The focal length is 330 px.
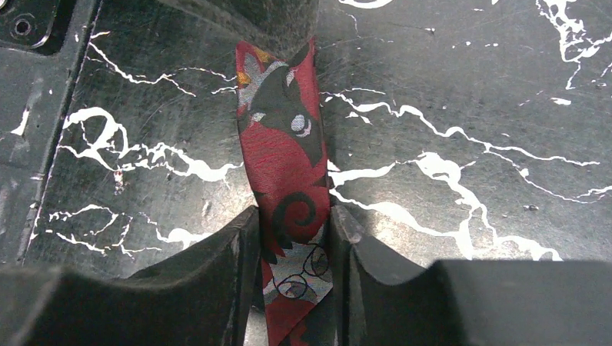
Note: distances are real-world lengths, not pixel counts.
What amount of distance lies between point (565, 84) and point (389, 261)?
0.14m

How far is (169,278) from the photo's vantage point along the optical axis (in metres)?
0.07

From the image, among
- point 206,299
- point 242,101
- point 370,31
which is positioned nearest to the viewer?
point 206,299

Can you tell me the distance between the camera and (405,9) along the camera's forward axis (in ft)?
0.52

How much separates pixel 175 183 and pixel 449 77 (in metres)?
0.14

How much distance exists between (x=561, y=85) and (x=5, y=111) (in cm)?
27.7

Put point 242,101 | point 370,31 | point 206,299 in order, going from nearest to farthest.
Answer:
point 206,299, point 242,101, point 370,31

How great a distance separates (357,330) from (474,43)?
14.4 centimetres

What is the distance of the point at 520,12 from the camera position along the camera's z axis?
0.506ft

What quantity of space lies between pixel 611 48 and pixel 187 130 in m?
0.20

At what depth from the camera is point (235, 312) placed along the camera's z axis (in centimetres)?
10.2

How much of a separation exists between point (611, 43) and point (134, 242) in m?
0.24

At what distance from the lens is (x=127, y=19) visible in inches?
6.74

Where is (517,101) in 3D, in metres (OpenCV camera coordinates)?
(0.097, -0.033, 0.151)

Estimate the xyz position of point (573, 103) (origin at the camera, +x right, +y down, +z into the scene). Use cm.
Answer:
(12.2, -3.2, 14.9)

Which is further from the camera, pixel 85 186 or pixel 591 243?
pixel 85 186

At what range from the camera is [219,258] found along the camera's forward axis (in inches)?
3.39

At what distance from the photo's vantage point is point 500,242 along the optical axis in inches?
5.77

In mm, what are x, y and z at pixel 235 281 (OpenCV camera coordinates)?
(-21, 33, 102)

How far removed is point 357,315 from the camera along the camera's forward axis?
71 mm

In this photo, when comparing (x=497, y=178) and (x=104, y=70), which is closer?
(x=497, y=178)

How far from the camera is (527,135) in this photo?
0.489 ft

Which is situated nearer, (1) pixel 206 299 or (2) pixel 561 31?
(1) pixel 206 299
